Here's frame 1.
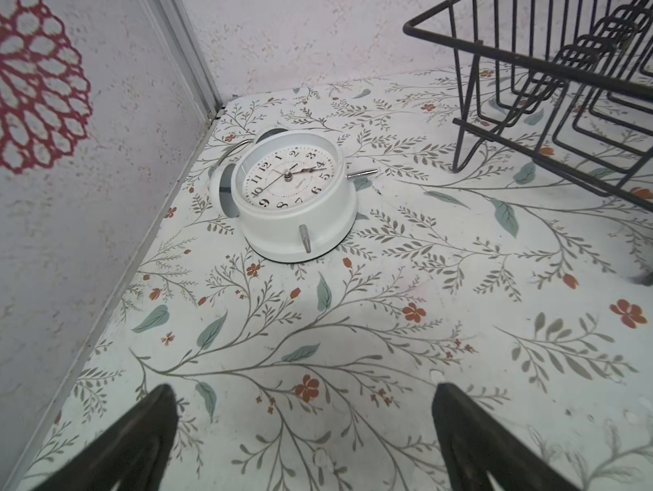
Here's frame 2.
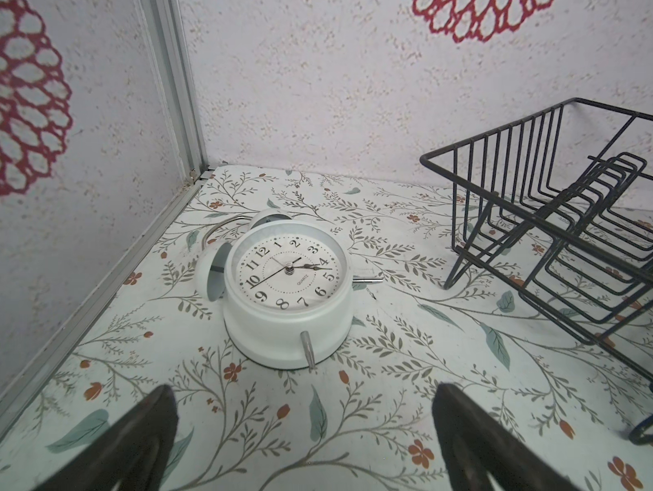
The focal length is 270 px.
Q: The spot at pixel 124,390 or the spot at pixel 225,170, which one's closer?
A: Out of the spot at pixel 225,170 and the spot at pixel 124,390, closest to the camera is the spot at pixel 124,390.
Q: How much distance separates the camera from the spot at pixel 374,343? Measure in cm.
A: The distance between the lens and the spot at pixel 374,343 is 23.3 centimetres.
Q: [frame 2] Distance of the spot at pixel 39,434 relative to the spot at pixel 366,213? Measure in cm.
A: The spot at pixel 366,213 and the spot at pixel 39,434 are 34.5 centimetres apart.
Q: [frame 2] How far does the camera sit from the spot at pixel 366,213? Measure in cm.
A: From where the picture was taken, the spot at pixel 366,213 is about 36.5 centimetres away.
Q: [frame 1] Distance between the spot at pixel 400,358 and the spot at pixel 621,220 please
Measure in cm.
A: Measured in 3D, the distance from the spot at pixel 400,358 to the spot at pixel 621,220 is 19.4 centimetres.
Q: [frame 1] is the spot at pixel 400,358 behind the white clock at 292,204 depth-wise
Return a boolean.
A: False
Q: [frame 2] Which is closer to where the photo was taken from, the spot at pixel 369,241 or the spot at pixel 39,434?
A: Of the spot at pixel 369,241 and the spot at pixel 39,434, the one in front from the camera's view is the spot at pixel 39,434.
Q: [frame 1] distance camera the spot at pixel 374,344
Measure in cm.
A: The camera is separated from the spot at pixel 374,344 by 19.5 centimetres.
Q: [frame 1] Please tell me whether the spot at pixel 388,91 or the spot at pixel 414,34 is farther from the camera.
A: Of the spot at pixel 388,91 and the spot at pixel 414,34, the one with the larger depth is the spot at pixel 388,91.
